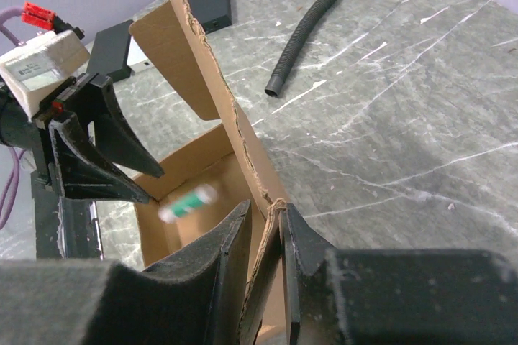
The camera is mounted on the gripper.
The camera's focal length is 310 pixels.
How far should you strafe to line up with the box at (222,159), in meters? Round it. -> About 0.08 meters to the left.
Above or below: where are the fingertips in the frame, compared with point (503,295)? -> In the frame, the fingertips are above point (503,295).
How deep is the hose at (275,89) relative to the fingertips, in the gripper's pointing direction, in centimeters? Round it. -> Around 33 centimeters forward.
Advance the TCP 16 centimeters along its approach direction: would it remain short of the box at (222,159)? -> yes
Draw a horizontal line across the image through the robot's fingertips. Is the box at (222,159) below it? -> No.
